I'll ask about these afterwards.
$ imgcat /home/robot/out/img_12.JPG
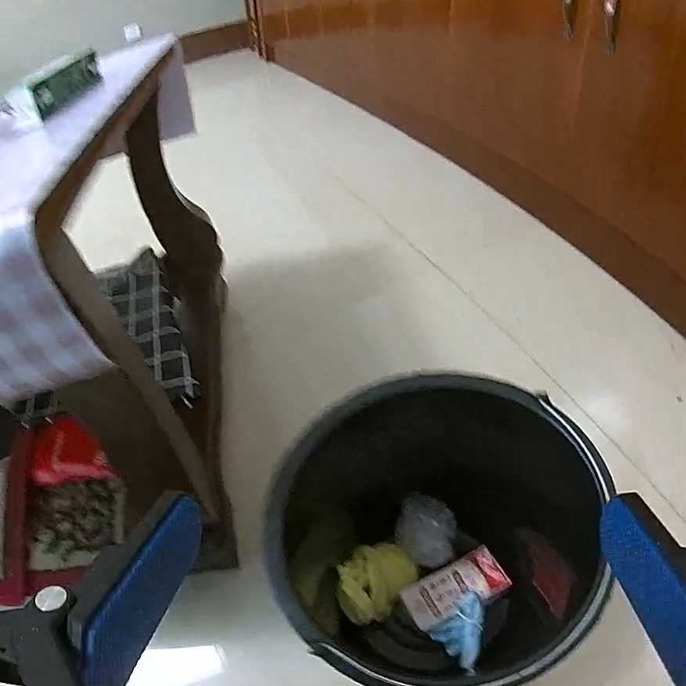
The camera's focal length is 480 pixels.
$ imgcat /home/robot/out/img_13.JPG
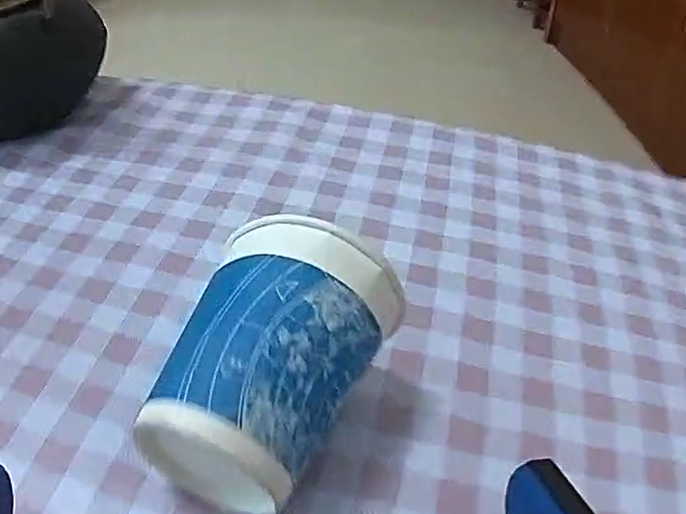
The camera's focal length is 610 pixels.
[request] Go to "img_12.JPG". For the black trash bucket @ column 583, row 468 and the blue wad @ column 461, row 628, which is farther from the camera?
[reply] the blue wad
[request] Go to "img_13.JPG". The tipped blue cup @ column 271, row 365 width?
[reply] 2.2 inches
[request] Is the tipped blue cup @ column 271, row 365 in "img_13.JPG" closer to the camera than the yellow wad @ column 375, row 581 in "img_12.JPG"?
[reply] yes
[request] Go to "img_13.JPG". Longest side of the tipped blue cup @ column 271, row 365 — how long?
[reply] 3.9 inches
